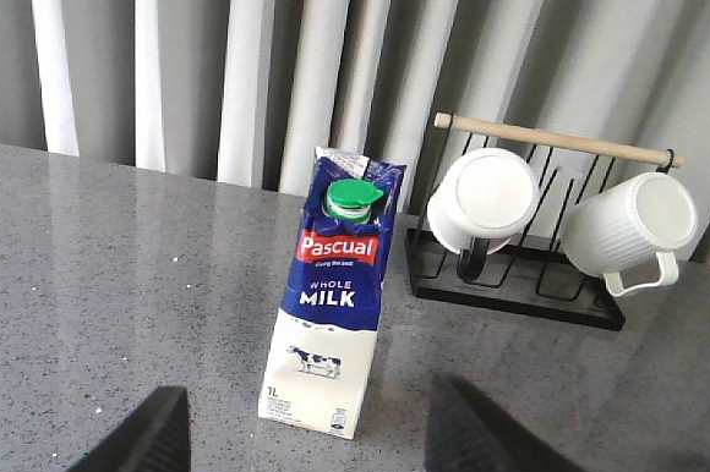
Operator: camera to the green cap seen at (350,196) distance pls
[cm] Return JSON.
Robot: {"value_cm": 37.2}
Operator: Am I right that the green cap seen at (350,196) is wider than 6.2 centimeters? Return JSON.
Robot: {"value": false}
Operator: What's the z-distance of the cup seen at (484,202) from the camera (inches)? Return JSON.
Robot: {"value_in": 21.8}
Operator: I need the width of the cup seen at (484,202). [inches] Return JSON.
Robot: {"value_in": 3.2}
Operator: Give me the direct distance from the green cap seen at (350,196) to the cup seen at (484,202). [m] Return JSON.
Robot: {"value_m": 0.225}
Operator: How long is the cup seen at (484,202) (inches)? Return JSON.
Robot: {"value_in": 4.6}
